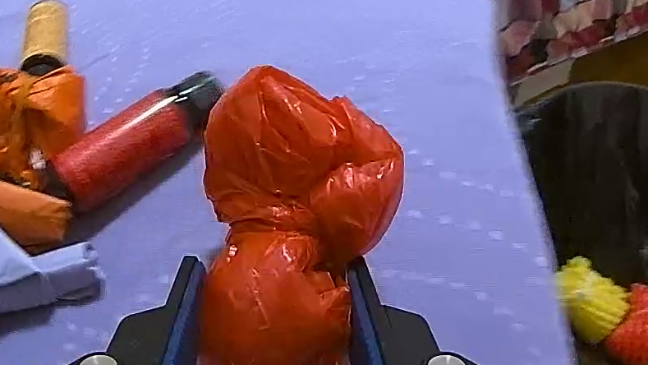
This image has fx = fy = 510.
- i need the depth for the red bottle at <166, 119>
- 17.4 cm.
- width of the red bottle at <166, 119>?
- 2.3 cm.
